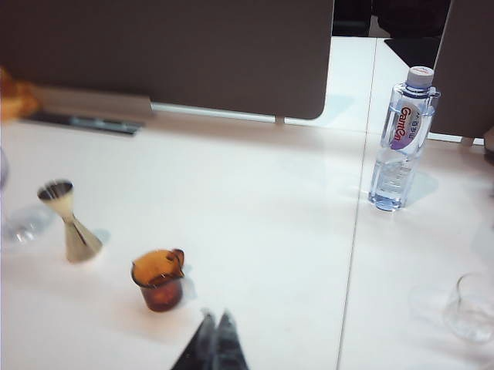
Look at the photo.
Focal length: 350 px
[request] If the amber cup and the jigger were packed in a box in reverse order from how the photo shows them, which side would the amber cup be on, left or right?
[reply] left
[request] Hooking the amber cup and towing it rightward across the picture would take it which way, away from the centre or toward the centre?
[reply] toward the centre
